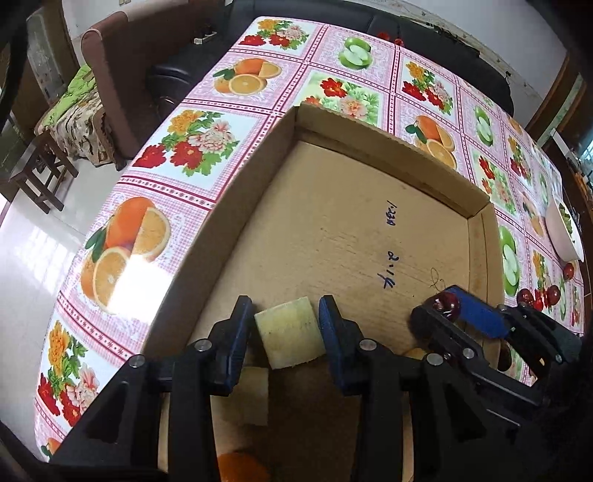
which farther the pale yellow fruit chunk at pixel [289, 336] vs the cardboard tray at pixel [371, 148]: cardboard tray
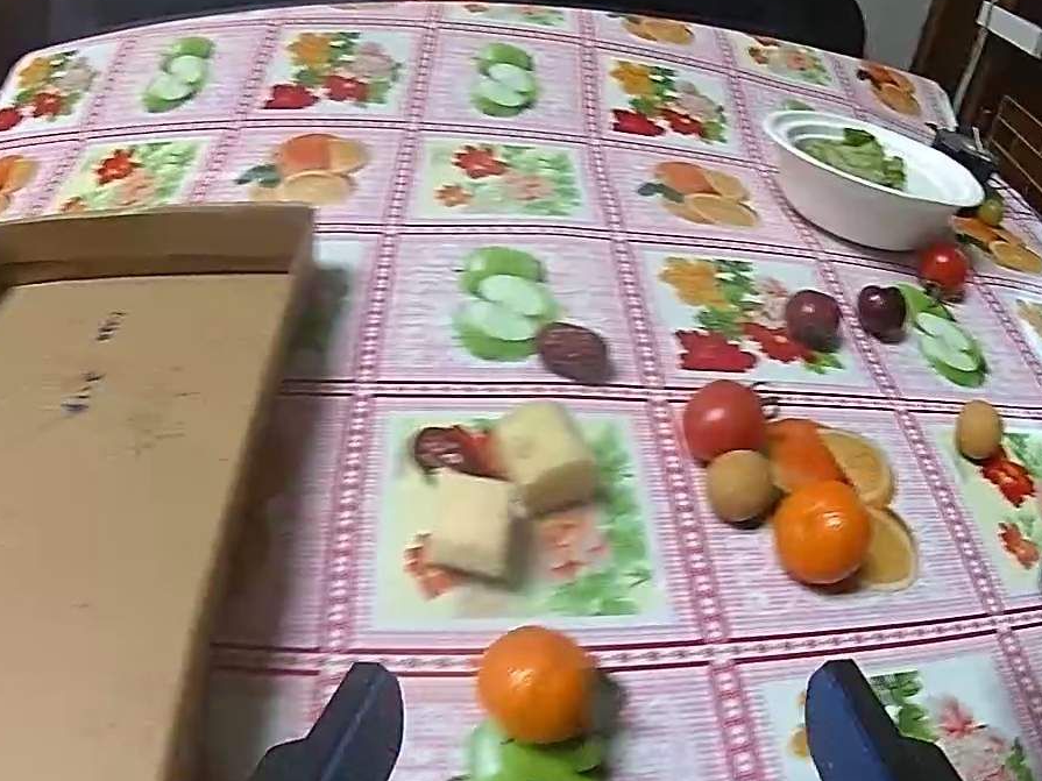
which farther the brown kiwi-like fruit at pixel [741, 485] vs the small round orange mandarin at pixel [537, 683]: brown kiwi-like fruit
